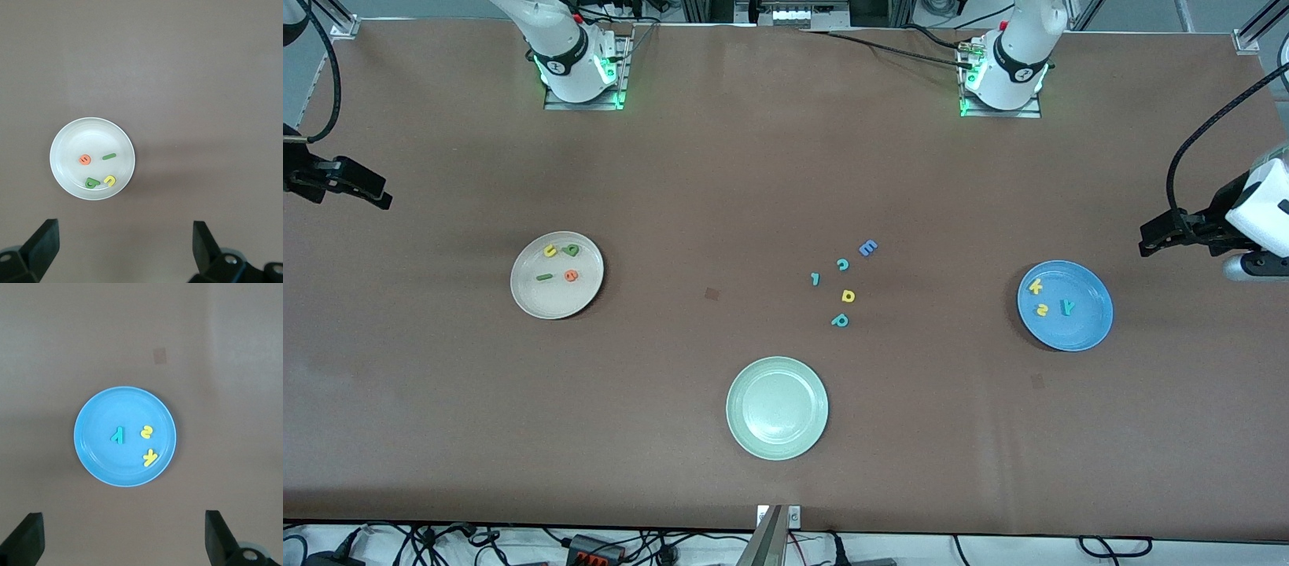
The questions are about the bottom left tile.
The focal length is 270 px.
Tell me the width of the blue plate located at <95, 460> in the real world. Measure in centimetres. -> 19.9 cm
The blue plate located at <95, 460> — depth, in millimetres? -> 549 mm
